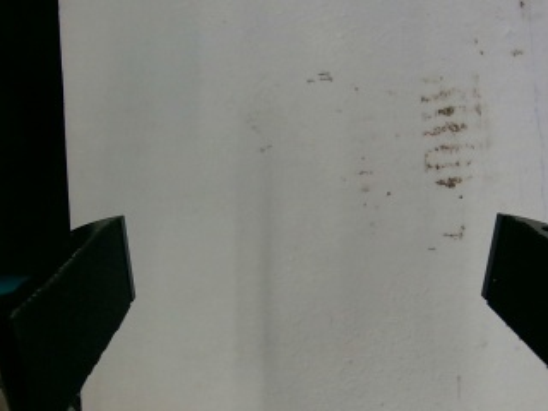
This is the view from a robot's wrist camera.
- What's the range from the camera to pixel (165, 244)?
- 23.0 cm or so.
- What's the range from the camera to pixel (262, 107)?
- 23.4 cm or so.
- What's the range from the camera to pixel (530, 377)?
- 24.2 cm or so.
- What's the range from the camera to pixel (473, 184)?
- 24.0 cm or so.
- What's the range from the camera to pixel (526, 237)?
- 8.6 cm or so.
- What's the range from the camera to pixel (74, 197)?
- 22.7 cm or so.
